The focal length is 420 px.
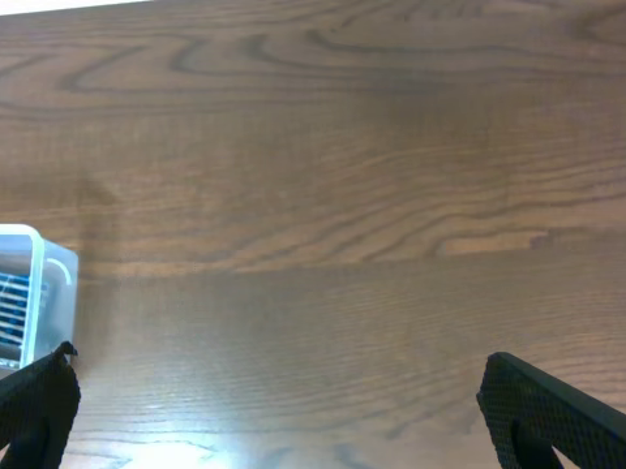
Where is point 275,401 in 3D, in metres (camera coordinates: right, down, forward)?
(-0.039, 0.171, 0.431)

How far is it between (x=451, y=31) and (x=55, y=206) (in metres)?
0.513

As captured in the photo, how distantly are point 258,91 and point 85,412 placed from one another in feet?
1.322

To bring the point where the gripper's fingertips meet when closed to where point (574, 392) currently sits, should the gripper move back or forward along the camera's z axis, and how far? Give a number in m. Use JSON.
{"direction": "back", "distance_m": 0.018}

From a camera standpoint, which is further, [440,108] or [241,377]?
[440,108]

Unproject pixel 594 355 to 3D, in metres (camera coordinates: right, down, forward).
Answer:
(0.286, 0.123, 0.457)

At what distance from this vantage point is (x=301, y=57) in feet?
1.669

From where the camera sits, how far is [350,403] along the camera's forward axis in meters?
0.435

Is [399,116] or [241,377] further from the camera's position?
[399,116]

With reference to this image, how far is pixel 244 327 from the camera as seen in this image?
1.457 feet

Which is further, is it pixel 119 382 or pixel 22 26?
pixel 22 26

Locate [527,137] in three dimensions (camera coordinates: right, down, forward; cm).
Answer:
(24.2, -11.0, 50.1)

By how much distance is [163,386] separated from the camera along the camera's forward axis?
1.406 feet

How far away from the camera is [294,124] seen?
0.492 meters

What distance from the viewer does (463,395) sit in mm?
442

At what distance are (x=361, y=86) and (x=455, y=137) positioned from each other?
0.123 meters

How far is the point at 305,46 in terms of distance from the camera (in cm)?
51.2

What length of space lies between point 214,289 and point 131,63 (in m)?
0.299

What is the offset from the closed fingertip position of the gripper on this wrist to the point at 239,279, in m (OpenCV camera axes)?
(-0.072, 0.014, 0.359)

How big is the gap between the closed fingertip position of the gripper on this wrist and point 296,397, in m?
0.364

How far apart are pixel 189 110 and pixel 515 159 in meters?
0.378

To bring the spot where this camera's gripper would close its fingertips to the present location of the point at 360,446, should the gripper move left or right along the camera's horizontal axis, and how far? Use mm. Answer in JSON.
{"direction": "right", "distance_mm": 55}

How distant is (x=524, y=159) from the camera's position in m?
0.495

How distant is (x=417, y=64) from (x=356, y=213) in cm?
19.8

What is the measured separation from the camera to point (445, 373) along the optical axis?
0.445 m
